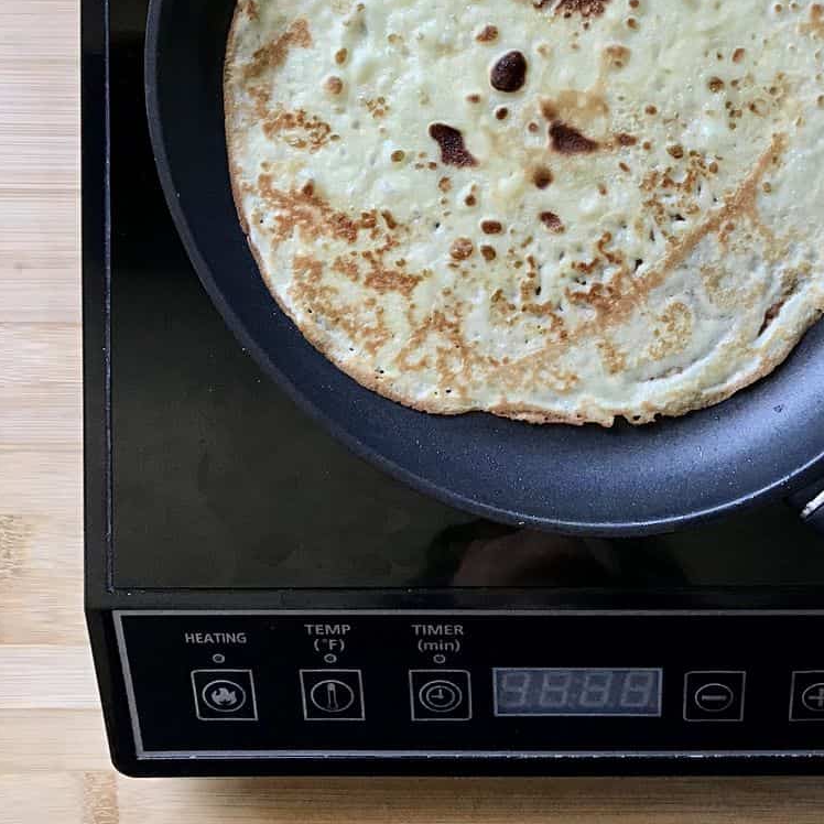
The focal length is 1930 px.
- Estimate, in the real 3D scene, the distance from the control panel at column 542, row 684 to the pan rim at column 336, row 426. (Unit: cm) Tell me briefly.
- Straight line: 11.8 cm.
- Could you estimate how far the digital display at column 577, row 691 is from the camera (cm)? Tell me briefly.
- 59.1 cm or so.
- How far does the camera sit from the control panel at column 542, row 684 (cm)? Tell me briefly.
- I'd say 59.0 cm.
